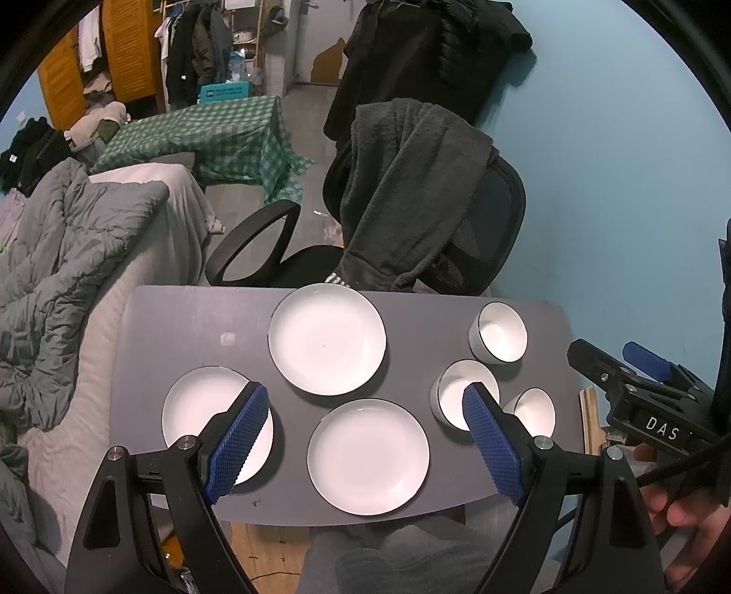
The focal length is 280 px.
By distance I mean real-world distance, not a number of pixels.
The distance separating point [374, 260] and point [588, 184] is roughly 57.4 cm.
The distance separating point [302, 128] and point [346, 295] is roughly 184.4 cm.
The distance separating point [382, 340] and point [483, 246] is roughly 30.5 cm.
As far as I can tell, point [483, 246] is 52.8 cm from the camera.
Of the two, point [302, 128] and point [143, 310], the farther is point [302, 128].
The range from the camera to point [588, 184] is 44.3 cm.
